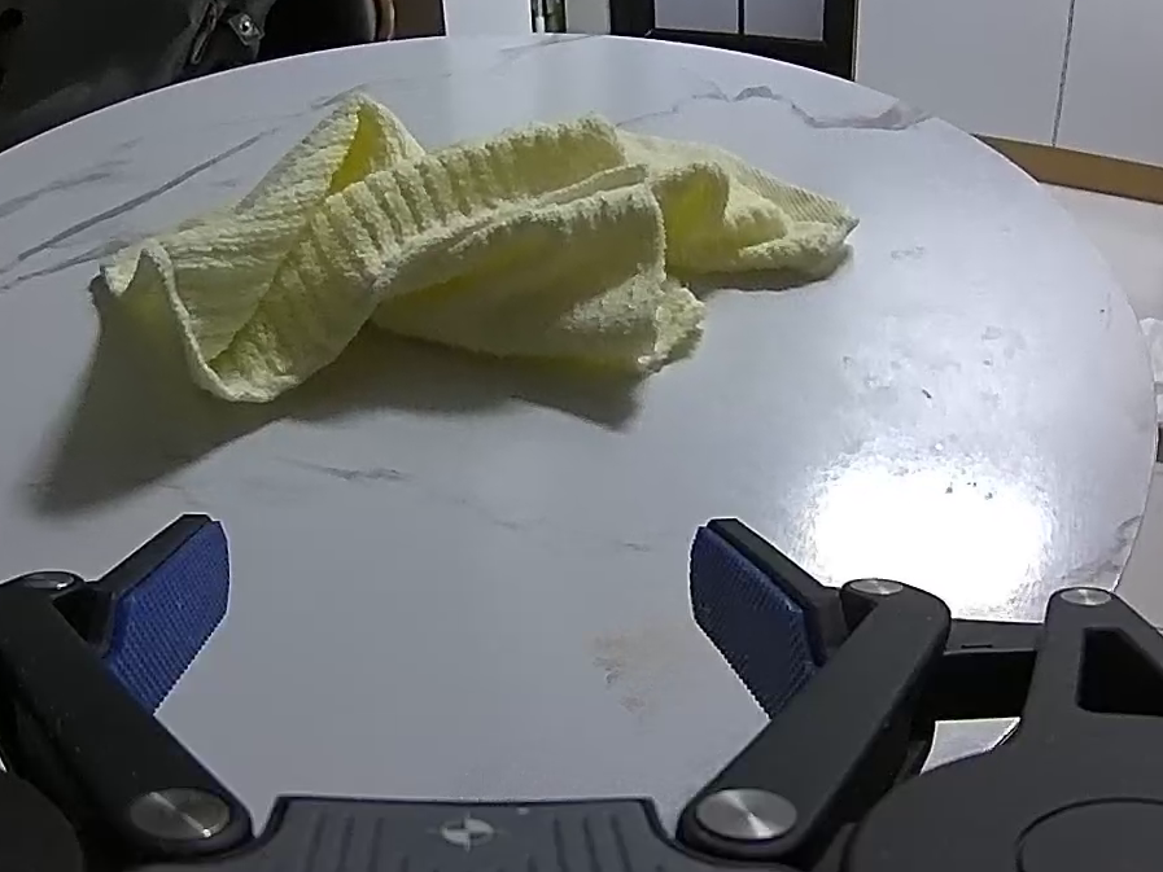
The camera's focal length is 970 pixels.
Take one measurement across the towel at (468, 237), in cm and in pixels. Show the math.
Physical size ≈ 28.4 cm
Edges: (105, 265), (844, 209)
Apparent size = √((844 − 105)² + (265 − 209)²) = 741 px
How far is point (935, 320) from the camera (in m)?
0.29
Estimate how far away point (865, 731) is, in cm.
6.6
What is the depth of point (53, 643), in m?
0.08
